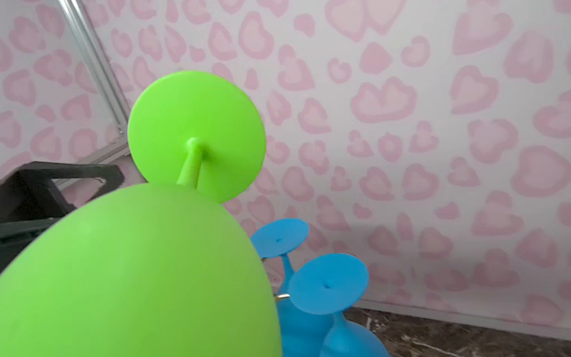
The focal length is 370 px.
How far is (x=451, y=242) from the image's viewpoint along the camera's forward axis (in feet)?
2.01

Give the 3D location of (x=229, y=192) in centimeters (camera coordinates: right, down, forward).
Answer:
(-2.9, 0.7, 19.0)

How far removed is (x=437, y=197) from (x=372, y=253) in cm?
17.0

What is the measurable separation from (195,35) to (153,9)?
0.10 m

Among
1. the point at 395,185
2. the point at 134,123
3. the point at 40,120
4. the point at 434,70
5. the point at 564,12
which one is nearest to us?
the point at 134,123

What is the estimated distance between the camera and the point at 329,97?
2.005 feet

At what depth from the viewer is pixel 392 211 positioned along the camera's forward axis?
0.65m

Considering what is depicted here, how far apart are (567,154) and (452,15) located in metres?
0.23

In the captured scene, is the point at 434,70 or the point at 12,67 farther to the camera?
the point at 12,67

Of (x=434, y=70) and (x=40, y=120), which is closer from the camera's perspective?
(x=434, y=70)

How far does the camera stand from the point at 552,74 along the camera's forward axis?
45.4cm

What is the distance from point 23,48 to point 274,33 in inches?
19.96

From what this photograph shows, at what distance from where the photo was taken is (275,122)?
0.68 metres

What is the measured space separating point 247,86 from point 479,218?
0.44 m

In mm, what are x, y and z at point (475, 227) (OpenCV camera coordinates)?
(299, 73, 583)

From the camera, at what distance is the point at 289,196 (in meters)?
0.74

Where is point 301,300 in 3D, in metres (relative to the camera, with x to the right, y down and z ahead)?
(0.014, 0.104, 0.330)

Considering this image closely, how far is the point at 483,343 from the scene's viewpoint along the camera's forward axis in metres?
0.58

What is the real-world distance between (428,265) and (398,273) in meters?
0.06

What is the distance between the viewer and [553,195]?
50.9cm

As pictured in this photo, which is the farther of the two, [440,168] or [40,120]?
[40,120]

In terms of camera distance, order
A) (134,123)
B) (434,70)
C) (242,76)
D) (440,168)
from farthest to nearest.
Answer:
(242,76) → (440,168) → (434,70) → (134,123)

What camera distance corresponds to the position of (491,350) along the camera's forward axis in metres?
0.57
